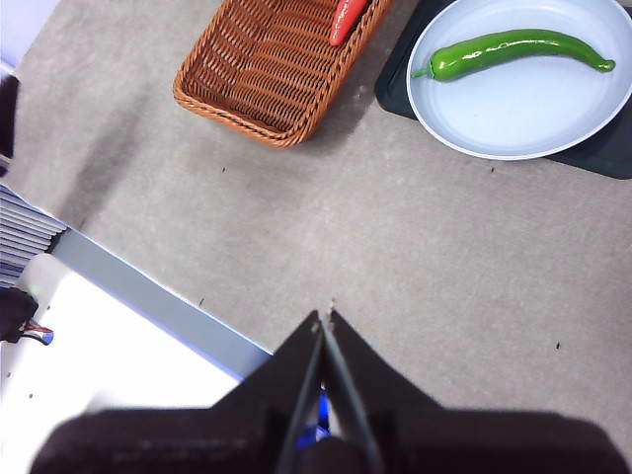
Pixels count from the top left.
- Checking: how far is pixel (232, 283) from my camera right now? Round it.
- 19 in
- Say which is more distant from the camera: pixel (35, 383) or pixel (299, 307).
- Pixel (35, 383)
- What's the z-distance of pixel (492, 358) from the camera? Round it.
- 15 in
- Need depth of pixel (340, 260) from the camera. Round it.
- 18 in
